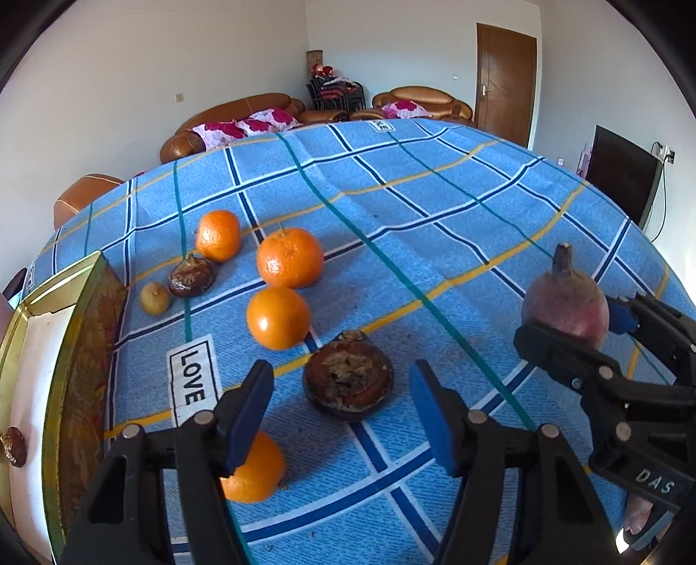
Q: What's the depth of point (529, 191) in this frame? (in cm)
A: 25 cm.
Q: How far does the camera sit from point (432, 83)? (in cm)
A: 269 cm.
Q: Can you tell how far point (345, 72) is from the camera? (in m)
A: 2.98 m.
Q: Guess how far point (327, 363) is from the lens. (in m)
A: 0.12 m.
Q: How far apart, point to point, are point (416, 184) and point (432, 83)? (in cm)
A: 395 cm.
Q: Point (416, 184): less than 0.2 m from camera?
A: No.
